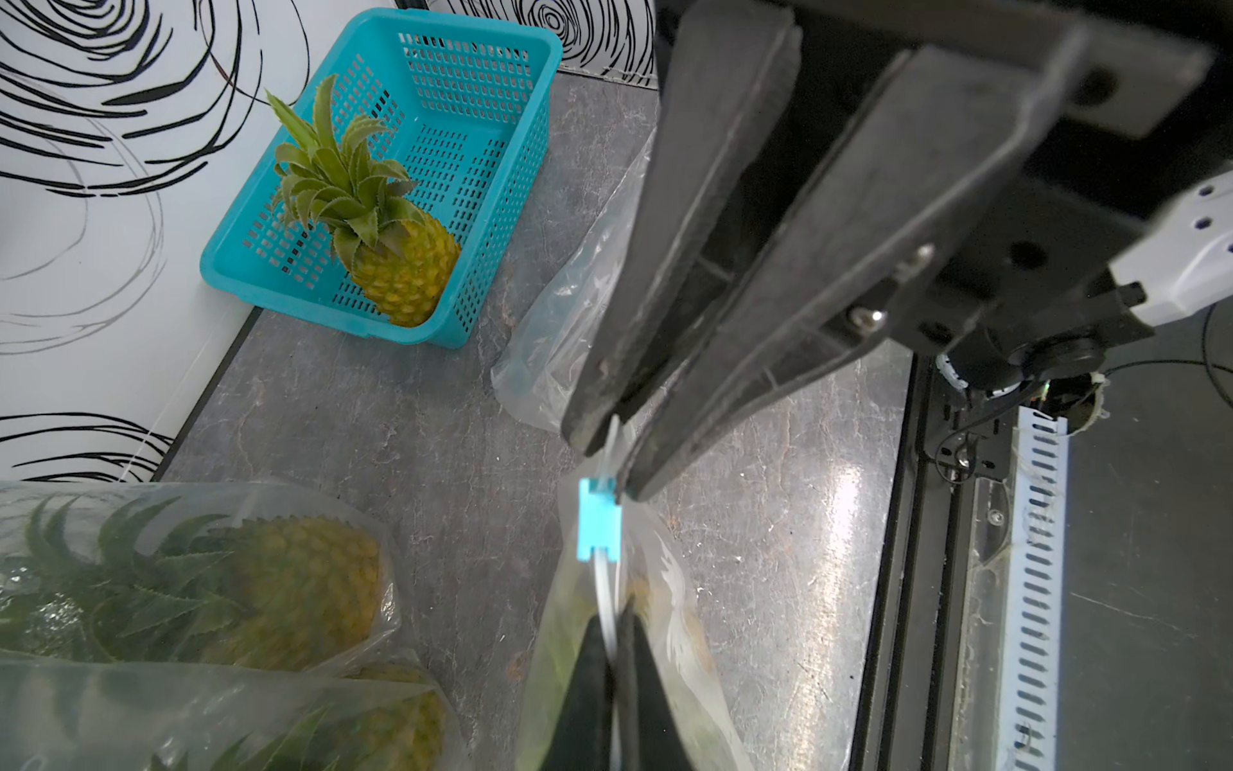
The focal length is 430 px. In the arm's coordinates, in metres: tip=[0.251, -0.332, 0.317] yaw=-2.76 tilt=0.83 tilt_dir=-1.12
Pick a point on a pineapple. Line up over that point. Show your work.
Pineapple: at (344, 191)
Spot straight below the gripper: (642, 581)
Offset right in the picture ≈ -0.209 m
Offset up in the picture ≈ 0.257 m
Picture right, in the arm's axes = (cos(yaw), sin(yaw)) = (cos(-2.76), sin(-2.76)) = (-0.928, -0.372)
Picture up, in the arm's axes = (-sin(yaw), cos(yaw)) = (0.372, -0.928)
Move = offset right × picture right + offset up × picture up = -0.209 × (-0.928, -0.372) + 0.257 × (0.372, -0.928) = (0.290, -0.161) m
Goal = tip + move = (0.251, -0.332) + (0.290, -0.161) = (0.541, -0.493) m
Length of the move = √(0.290² + (-0.161)²) = 0.332 m
Already lined up (within 0.02 m)? 0.332 ≥ 0.02, so no
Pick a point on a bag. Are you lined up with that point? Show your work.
Bag: at (212, 574)
Spot straight below the gripper: (642, 581)
Offset right in the picture ≈ -0.243 m
Offset up in the picture ≈ 0.010 m
Picture right, in the arm's axes = (cos(yaw), sin(yaw)) = (cos(-2.76), sin(-2.76)) = (-0.928, -0.372)
Picture up, in the arm's axes = (-sin(yaw), cos(yaw)) = (0.372, -0.928)
Move = offset right × picture right + offset up × picture up = -0.243 × (-0.928, -0.372) + 0.010 × (0.372, -0.928) = (0.229, 0.081) m
Goal = tip + move = (0.251, -0.332) + (0.229, 0.081) = (0.480, -0.251) m
Length of the move = √(0.229² + 0.081²) = 0.243 m
Lined up (within 0.02 m)? 0.243 ≥ 0.02, so no
